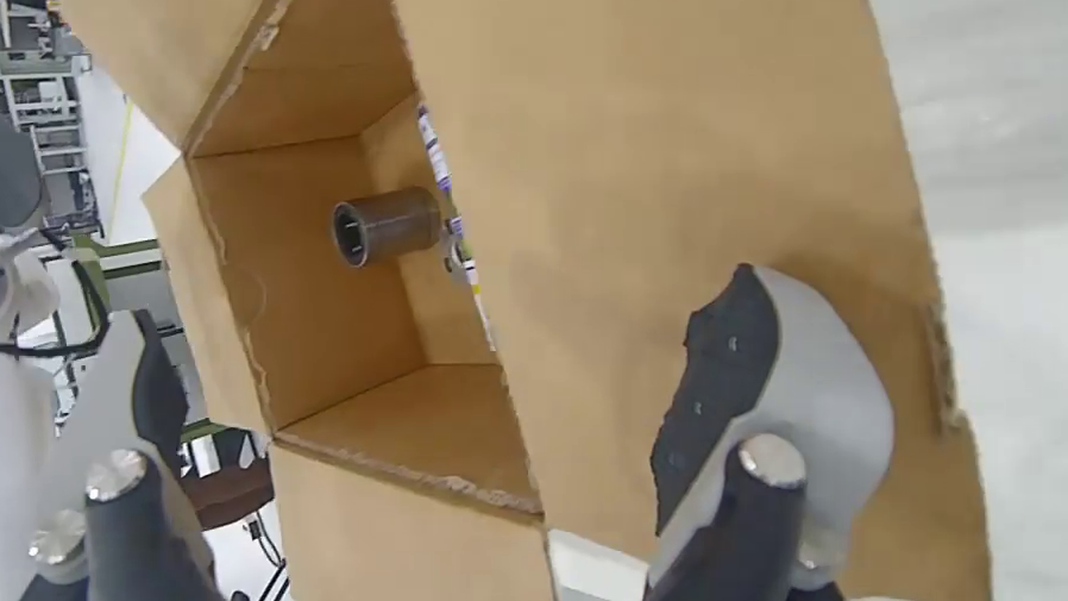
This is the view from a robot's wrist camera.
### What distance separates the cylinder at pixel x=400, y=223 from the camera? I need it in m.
0.418 m

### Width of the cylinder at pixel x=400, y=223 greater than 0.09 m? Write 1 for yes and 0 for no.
0

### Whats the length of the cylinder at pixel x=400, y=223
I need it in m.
0.082 m

